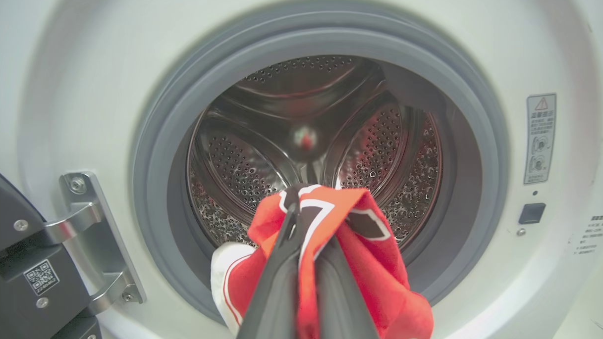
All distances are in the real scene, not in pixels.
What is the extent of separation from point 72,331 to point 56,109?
0.160 meters

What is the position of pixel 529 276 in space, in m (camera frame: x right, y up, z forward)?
(0.231, -0.109, 0.238)

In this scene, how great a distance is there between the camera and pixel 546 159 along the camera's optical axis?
19.6 centimetres

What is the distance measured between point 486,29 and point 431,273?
0.735 feet

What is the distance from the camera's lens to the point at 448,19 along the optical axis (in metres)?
0.152

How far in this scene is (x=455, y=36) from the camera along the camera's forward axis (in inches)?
6.17

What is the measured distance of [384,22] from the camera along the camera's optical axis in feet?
0.492

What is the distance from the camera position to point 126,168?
18.5 cm

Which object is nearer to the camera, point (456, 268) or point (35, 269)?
point (35, 269)

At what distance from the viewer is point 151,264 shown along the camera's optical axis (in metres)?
0.226

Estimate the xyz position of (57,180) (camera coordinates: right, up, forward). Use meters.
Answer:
(-0.183, -0.008, 0.178)

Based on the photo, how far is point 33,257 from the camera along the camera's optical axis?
14.8 cm

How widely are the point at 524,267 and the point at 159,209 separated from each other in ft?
1.155

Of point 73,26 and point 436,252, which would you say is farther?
point 436,252

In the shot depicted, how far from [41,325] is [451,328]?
0.371 metres

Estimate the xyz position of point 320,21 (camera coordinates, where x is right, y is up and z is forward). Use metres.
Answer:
(0.012, 0.091, 0.148)

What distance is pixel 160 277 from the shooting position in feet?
0.766

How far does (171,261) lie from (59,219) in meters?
0.091

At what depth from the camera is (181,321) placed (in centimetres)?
25.8

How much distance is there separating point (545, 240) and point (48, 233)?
41.1 centimetres

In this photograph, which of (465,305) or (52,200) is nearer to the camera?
(52,200)
